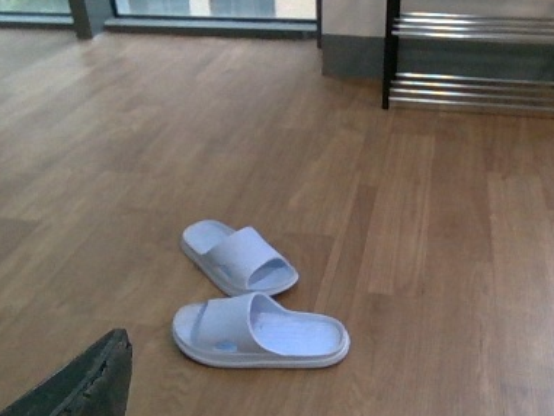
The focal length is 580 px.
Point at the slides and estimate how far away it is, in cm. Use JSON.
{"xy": [239, 256], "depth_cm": 87.9}
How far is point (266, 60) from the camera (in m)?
1.82
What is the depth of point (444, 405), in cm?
70.2
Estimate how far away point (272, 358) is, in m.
0.74
